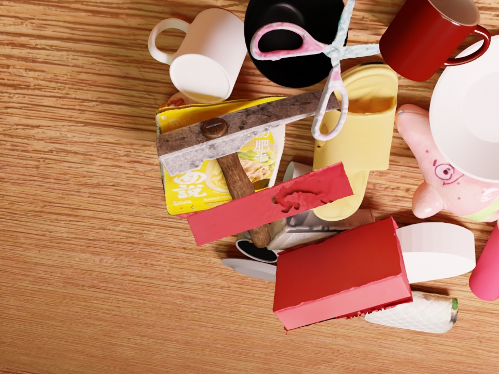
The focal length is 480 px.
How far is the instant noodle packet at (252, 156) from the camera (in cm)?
65.8
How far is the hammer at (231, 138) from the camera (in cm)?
67.2
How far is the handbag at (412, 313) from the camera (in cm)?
105.7
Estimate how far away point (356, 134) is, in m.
0.612
